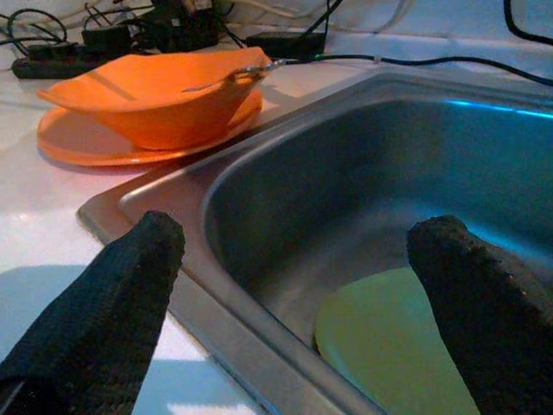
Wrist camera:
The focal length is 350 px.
How far does the spot at (236, 23) lie from the point of view of this shot in millimetres?
About 693 millimetres.
What's the distance to the spot at (510, 23) from the camera position in millimetres?
About 342 millimetres.
Find the distance between the spot at (373, 228) and the camera. [millimetres]
About 455 millimetres.
Find out if the spot at (434, 296) is farther than 40 millimetres from the camera
Answer yes or no.
Yes.
I'd like to know which is nearer the camera: the spot at (20, 188) or the spot at (430, 222).
The spot at (430, 222).
Looking at this photo, what's the depth of the spot at (375, 43) in millimetres?
About 513 millimetres.
What is the Euclidean distance between the spot at (373, 228) and the spot at (434, 296) in millimetres?
About 375 millimetres.
How much distance lies between the spot at (375, 43) and the spot at (510, 23), point to point in millimetres?
About 201 millimetres.
